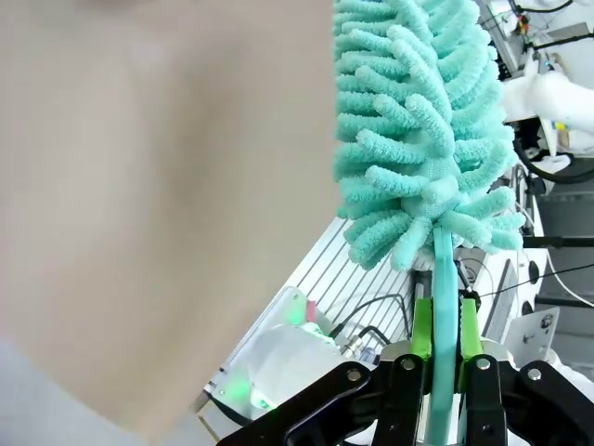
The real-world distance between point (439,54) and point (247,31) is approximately three hundred seventy-nine millimetres.
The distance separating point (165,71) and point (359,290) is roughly five hundred thirty millimetres.
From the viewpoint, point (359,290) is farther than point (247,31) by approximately two hundred sixty-two millimetres.
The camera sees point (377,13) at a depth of one hundred thirty-five millimetres.
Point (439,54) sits one hundred thirty-two millimetres from the camera.
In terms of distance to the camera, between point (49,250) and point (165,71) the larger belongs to point (165,71).
